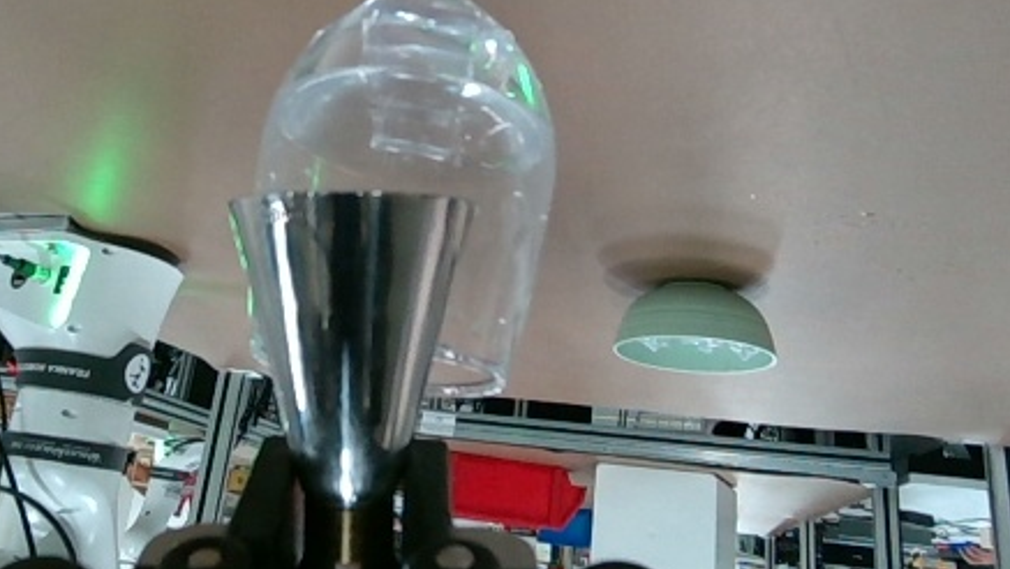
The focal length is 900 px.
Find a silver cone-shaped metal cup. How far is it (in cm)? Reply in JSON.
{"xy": [345, 269], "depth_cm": 13.2}
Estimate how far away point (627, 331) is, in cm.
76.1
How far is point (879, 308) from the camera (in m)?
0.76
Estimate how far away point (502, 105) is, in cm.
21.5
